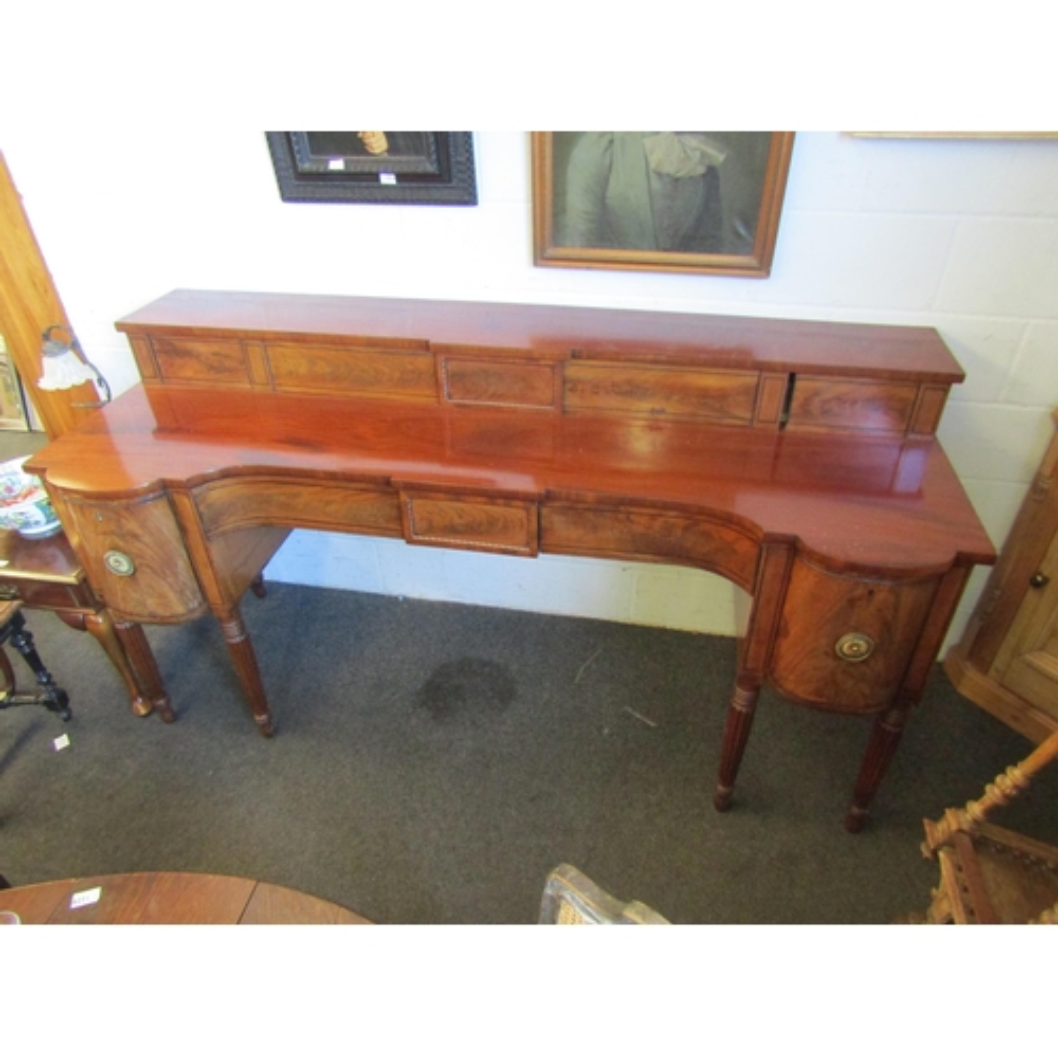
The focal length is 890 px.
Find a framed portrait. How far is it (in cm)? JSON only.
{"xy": [659, 199], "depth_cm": 195.3}
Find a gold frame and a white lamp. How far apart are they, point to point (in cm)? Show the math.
Gold frame: at (659, 257), depth ≈ 202.5 cm
White lamp: at (68, 367), depth ≈ 213.3 cm
Offset across the image ≈ 142.1 cm
Depth offset = 213.3 − 202.5 = 10.8 cm
Straight-line distance = √(offset across the image² + depth offset²) = √(142.1² + 10.8²) = 142.5 cm
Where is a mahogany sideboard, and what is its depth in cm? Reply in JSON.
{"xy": [546, 468], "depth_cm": 183.7}
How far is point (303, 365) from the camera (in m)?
2.122
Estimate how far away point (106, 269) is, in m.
2.324
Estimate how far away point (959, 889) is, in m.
1.539
